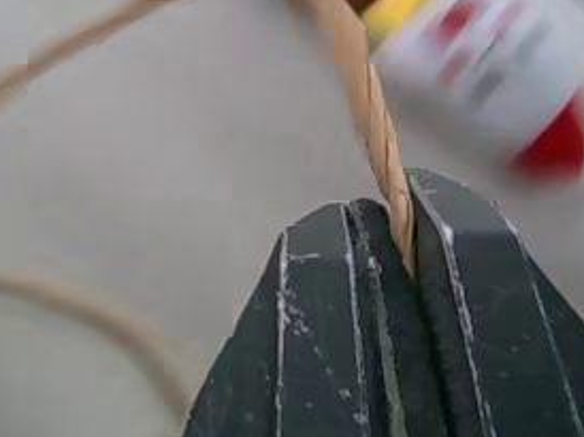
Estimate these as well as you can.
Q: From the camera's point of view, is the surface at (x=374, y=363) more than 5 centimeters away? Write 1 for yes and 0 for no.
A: 1
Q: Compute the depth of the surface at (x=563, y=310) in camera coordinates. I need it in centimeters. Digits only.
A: 6.9
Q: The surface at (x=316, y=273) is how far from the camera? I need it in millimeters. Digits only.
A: 73
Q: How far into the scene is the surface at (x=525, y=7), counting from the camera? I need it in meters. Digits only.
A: 0.339
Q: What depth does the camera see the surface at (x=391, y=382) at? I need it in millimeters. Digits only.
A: 64
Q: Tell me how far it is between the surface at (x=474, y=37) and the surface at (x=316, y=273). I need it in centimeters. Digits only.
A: 28.1
